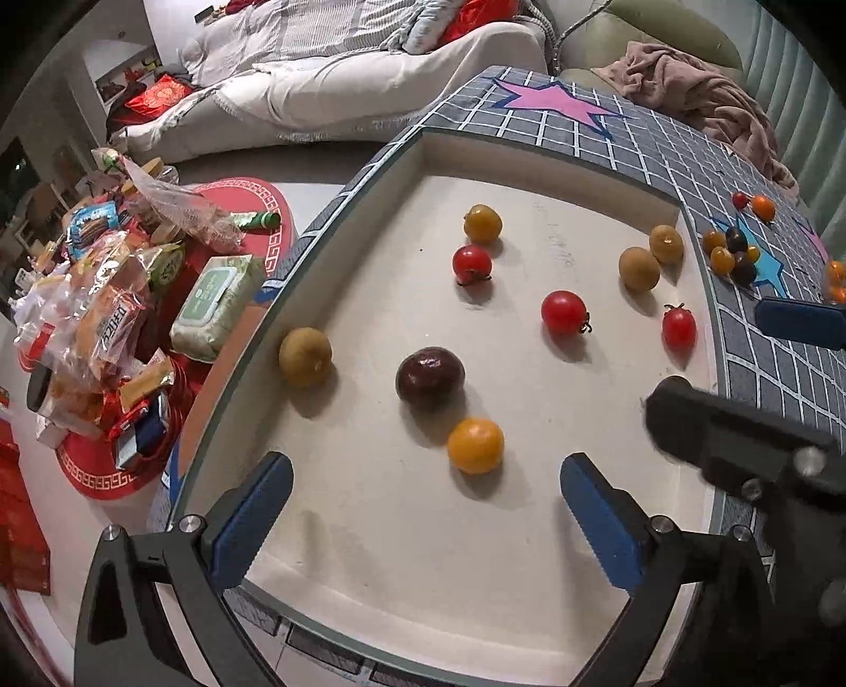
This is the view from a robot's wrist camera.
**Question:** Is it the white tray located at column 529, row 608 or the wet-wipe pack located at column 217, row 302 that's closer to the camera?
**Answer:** the white tray

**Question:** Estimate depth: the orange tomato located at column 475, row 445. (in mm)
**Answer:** approx. 114 mm

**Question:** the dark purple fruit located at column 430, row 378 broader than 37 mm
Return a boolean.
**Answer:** false

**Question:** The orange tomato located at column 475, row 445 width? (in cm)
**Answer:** approx. 2.2 cm

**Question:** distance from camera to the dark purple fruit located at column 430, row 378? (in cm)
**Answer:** approx. 12.1 cm

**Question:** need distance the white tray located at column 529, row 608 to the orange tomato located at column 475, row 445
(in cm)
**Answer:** approx. 7.5 cm

